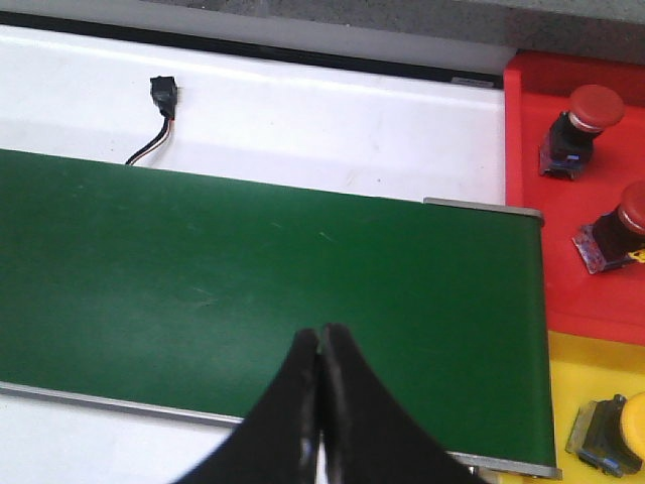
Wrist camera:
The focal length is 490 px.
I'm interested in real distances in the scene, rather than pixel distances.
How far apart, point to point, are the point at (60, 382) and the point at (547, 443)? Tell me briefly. Looks like 0.264 meters.
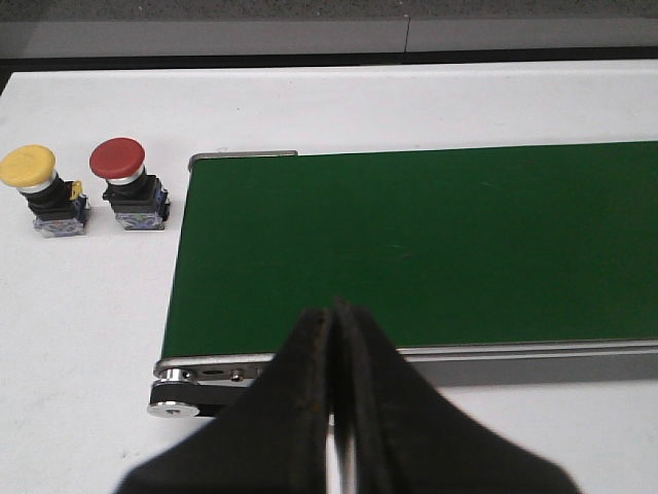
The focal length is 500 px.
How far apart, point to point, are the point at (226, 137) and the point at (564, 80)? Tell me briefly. Looks like 0.344 meters.
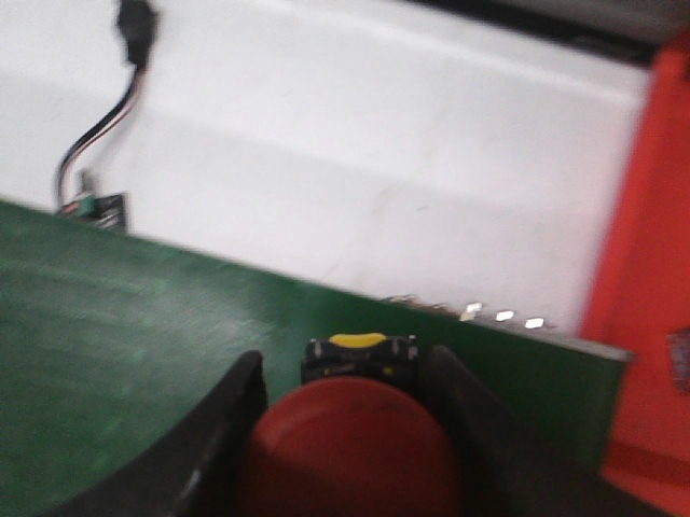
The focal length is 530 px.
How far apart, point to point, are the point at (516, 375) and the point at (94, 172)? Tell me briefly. Looks like 0.256 meters.
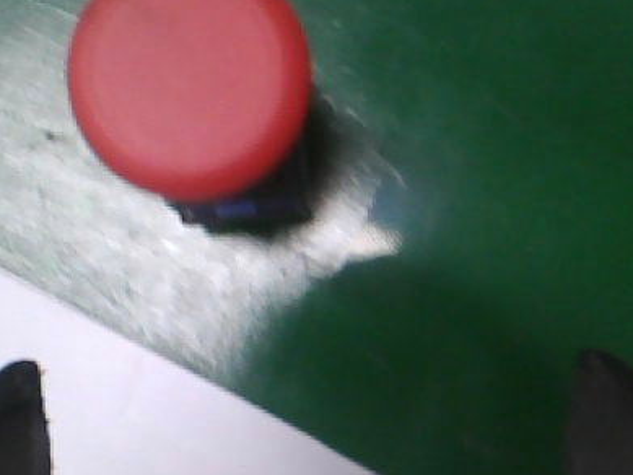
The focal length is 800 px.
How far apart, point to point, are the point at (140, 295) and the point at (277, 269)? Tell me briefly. Looks like 0.034 meters.
